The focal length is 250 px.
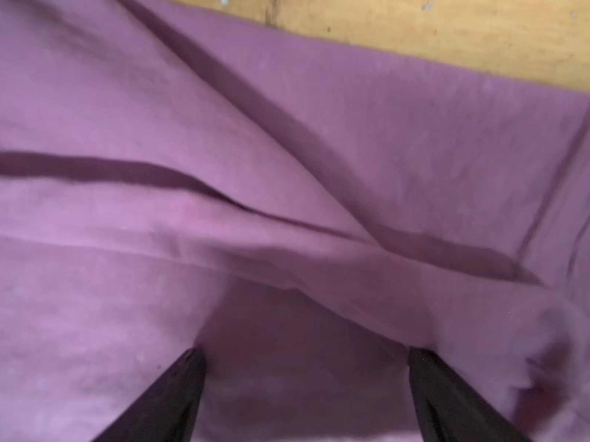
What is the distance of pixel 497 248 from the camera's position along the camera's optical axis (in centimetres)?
10.2

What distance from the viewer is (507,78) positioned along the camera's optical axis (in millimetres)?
108

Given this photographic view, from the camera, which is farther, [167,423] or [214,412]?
[214,412]

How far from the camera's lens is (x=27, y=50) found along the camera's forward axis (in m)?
0.082

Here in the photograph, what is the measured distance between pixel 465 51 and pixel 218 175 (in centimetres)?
12.3

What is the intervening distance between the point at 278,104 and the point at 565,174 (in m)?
0.126

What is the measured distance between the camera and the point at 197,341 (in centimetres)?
9.4

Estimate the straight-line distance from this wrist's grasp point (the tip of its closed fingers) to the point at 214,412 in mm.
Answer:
37

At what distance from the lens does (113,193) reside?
0.084m

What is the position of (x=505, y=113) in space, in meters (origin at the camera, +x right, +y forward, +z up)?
(0.092, 0.107, 0.044)

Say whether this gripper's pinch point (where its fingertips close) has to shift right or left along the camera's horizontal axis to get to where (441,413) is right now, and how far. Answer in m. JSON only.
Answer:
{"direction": "right", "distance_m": 0.043}

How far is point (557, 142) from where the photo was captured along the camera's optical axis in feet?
0.348

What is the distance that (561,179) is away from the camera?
10.4cm

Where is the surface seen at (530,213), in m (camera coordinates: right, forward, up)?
(0.099, 0.103, 0.003)

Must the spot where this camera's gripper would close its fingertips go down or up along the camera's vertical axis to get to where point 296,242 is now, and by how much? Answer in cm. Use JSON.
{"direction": "up", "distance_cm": 4.3}

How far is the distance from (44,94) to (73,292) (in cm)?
6.2

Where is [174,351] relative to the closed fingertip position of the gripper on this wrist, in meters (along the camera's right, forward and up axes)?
(-0.047, -0.003, 0.005)

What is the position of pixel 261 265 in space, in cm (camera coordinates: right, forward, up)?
(-1.2, 9.3, -1.5)

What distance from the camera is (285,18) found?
108 mm

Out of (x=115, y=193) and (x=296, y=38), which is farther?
(x=296, y=38)

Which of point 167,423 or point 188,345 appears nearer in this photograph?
point 167,423

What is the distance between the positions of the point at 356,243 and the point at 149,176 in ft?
0.255

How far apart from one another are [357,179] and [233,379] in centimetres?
8.8

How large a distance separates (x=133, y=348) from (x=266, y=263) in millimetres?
56

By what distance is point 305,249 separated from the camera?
91 mm
